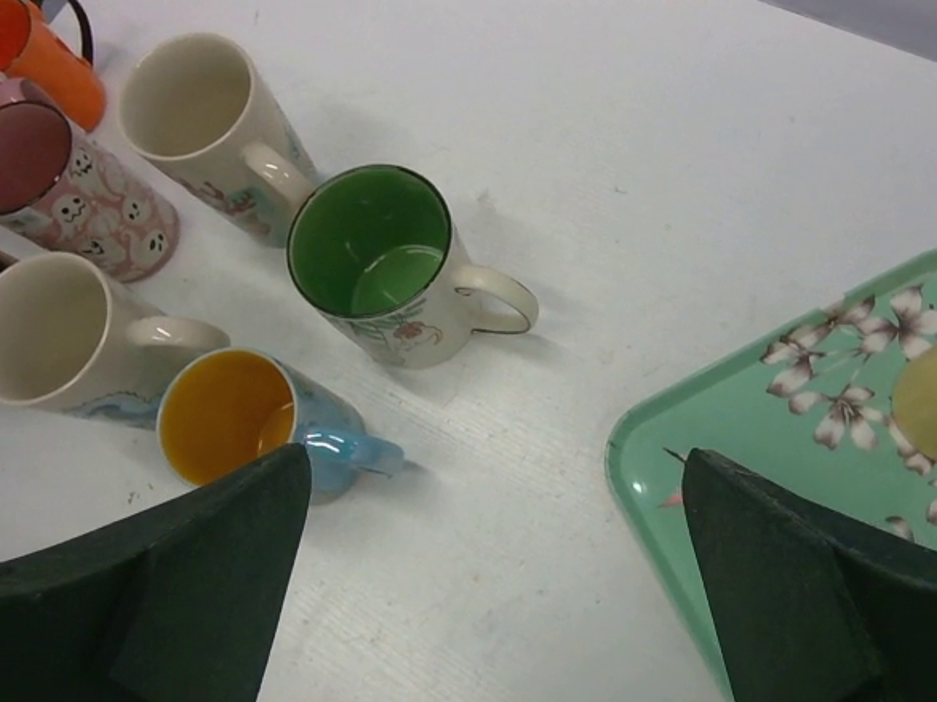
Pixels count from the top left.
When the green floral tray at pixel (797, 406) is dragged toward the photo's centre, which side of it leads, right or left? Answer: left
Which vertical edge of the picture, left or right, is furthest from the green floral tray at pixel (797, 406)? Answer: left
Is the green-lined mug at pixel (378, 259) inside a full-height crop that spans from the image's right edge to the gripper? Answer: no
